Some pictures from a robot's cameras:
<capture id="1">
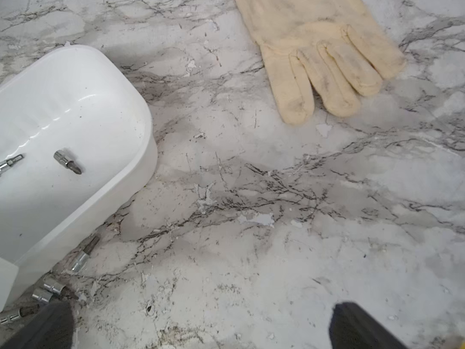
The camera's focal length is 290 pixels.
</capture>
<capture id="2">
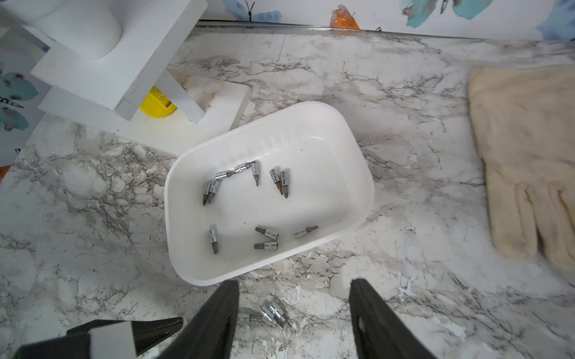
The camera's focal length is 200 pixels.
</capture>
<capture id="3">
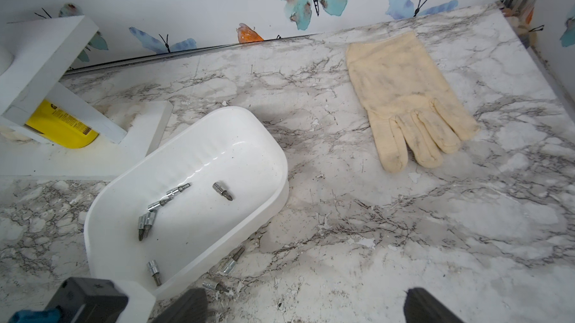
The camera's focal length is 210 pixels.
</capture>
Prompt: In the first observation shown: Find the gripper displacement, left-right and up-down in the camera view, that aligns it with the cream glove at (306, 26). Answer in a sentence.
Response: The offset is 124 mm right and 65 mm up.

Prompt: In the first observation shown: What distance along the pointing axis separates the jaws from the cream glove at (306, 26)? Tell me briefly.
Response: Approx. 292 mm.

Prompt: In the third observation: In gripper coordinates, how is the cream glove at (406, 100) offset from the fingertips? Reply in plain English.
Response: To get to the cream glove at (406, 100): 157 mm right, 45 mm up and 277 mm forward.

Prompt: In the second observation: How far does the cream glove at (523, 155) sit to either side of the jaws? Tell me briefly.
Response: Just about 286 mm right.

